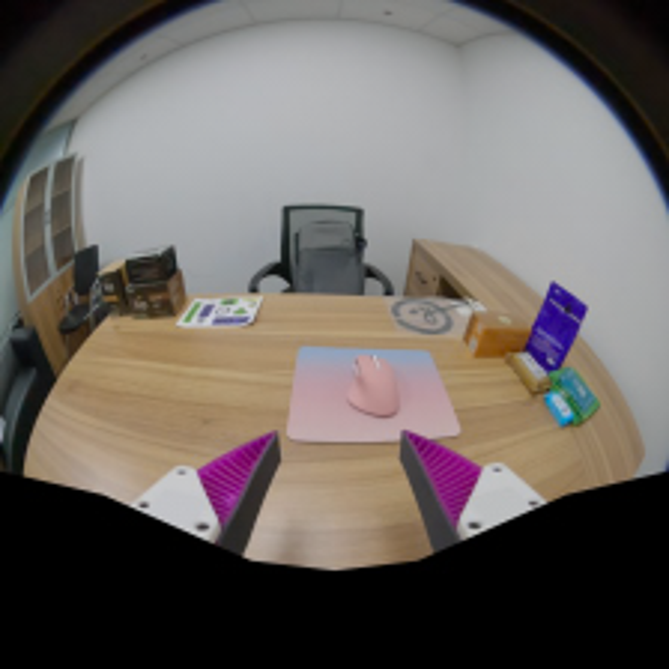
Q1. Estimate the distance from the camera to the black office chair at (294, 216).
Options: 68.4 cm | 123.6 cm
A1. 123.6 cm

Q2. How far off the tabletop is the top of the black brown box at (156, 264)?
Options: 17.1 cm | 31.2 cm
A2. 17.1 cm

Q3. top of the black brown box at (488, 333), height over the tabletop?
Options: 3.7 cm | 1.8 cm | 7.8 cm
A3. 7.8 cm

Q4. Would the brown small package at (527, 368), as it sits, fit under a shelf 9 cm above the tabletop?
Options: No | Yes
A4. Yes

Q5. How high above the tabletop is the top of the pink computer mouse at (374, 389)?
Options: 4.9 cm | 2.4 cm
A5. 4.9 cm

